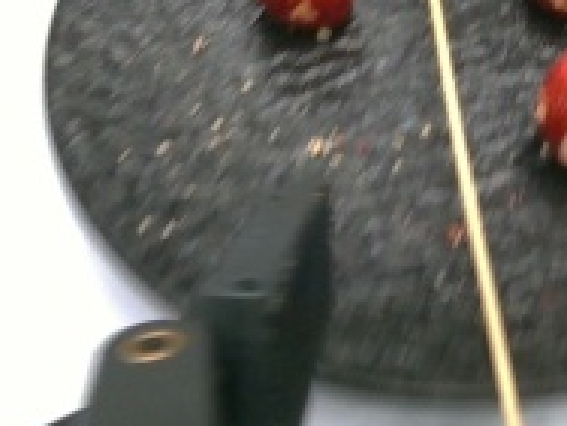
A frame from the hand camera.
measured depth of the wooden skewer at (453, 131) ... 0.167 m
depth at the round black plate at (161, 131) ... 0.168 m
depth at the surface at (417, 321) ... 0.137 m
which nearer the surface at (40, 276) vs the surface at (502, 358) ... the surface at (502, 358)
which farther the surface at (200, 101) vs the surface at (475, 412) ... the surface at (200, 101)
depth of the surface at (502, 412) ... 0.142 m
